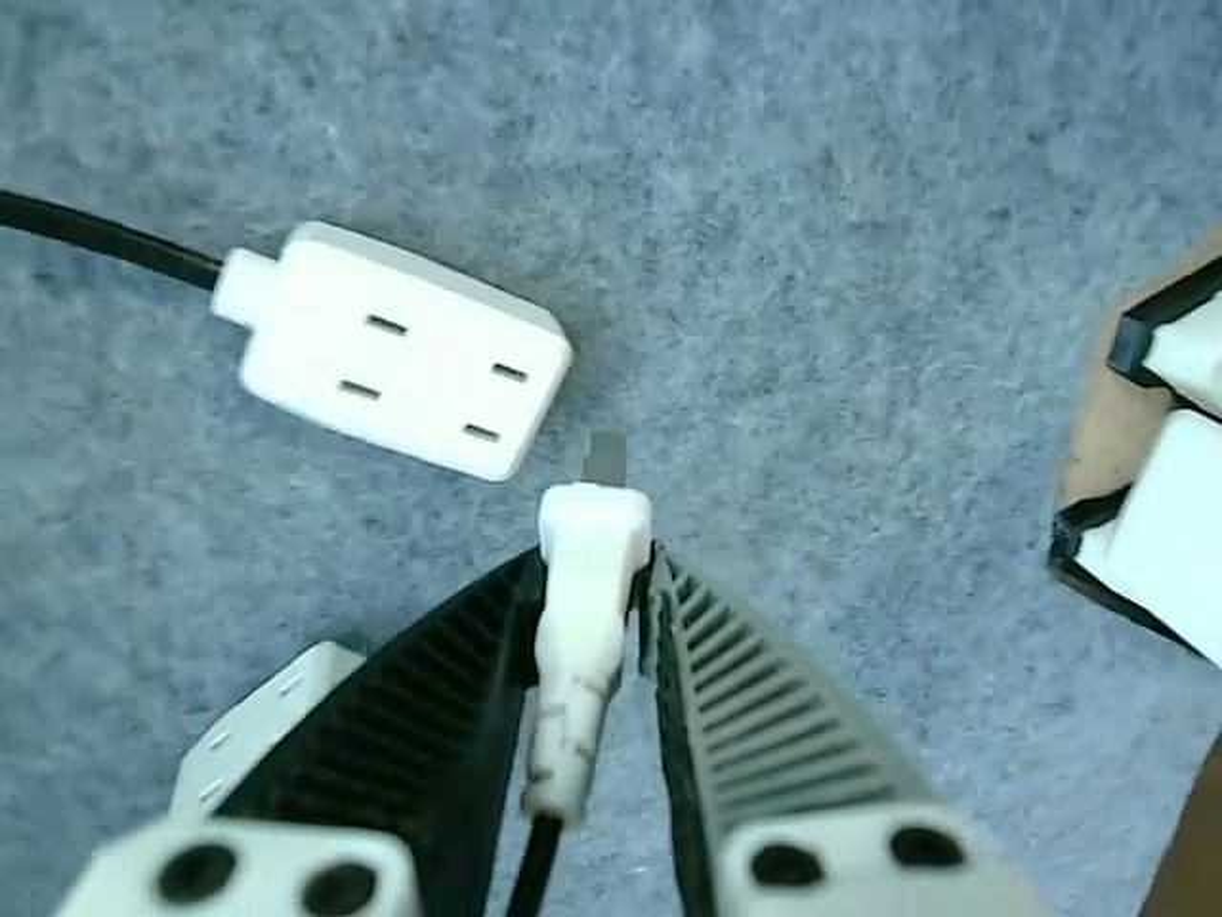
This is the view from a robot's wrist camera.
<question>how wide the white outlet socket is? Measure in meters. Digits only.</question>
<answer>0.032</answer>
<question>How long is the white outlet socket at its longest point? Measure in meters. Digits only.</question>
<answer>0.056</answer>
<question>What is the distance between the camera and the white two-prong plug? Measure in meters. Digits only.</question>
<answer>0.117</answer>
